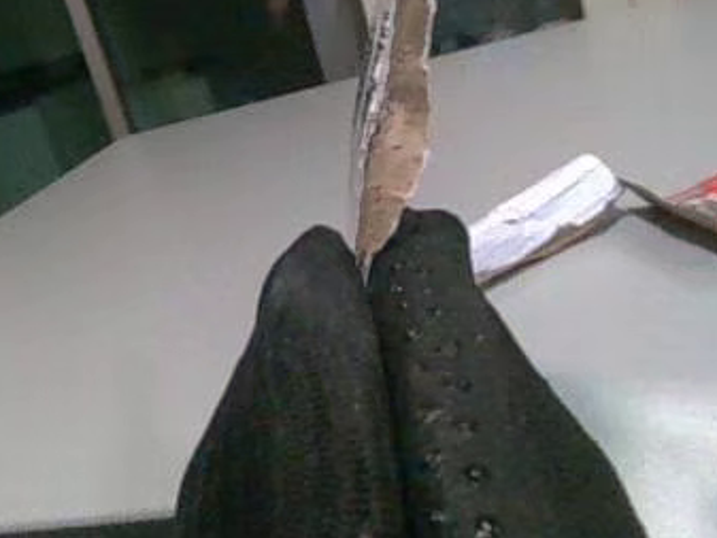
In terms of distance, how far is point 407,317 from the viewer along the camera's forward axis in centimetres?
7.6

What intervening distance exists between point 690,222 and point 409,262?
10.94 inches

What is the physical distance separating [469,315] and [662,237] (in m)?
0.272

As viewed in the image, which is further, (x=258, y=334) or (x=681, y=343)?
(x=681, y=343)

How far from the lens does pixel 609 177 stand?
360mm

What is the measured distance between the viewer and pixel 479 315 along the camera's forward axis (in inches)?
2.99

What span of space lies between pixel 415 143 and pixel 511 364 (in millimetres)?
31

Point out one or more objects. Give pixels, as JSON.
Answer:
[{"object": "thin brown wrapper", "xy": [401, 13]}]

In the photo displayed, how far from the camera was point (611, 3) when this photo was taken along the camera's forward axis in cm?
119.3

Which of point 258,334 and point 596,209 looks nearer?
point 258,334

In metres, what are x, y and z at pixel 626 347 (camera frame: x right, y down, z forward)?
(0.079, 0.023, 0.265)

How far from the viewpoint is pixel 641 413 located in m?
0.233

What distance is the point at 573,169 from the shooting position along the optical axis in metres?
0.361

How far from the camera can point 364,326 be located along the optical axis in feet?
0.245

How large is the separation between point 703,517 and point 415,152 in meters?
0.133

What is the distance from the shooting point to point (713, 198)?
330 mm

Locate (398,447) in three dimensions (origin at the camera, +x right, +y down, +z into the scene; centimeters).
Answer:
(0.3, 1.3, 6.5)
